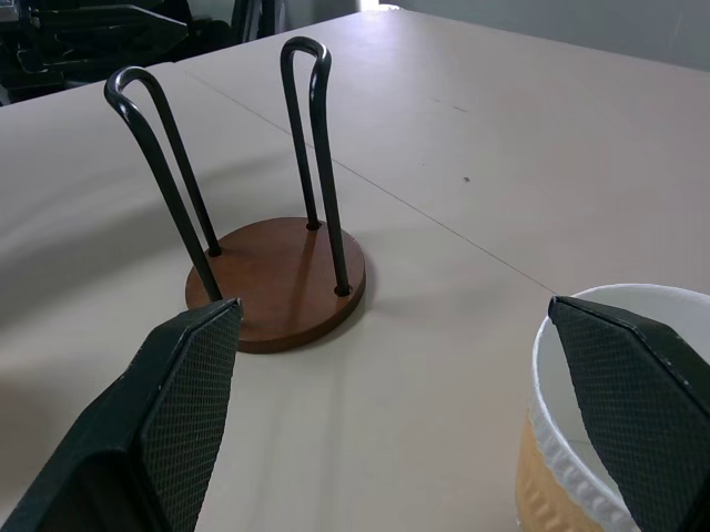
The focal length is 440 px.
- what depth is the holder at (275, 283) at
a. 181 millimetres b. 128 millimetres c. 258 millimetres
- c
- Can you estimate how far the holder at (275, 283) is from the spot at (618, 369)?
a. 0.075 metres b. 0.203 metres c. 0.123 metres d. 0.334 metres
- b
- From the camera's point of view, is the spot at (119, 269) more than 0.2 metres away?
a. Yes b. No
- a
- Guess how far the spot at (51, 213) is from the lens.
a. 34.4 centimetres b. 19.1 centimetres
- a
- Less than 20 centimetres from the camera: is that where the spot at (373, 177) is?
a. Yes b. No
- b
